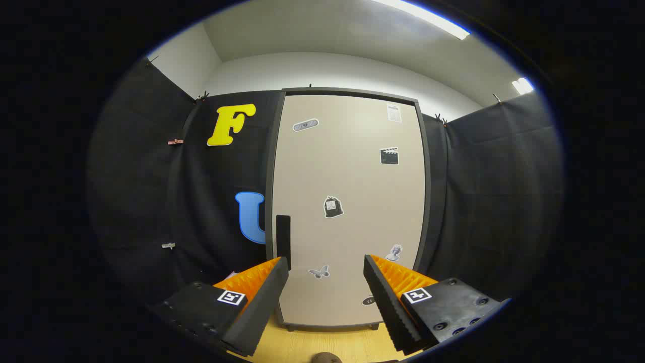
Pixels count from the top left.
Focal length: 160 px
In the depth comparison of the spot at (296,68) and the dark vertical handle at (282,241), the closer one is the dark vertical handle at (282,241).
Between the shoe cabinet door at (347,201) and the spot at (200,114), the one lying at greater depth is the spot at (200,114).
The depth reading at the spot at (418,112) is 35.0 cm.
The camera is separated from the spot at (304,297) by 33.8 cm.
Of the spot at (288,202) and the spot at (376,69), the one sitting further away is the spot at (376,69).
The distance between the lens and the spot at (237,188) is 77.4 cm.
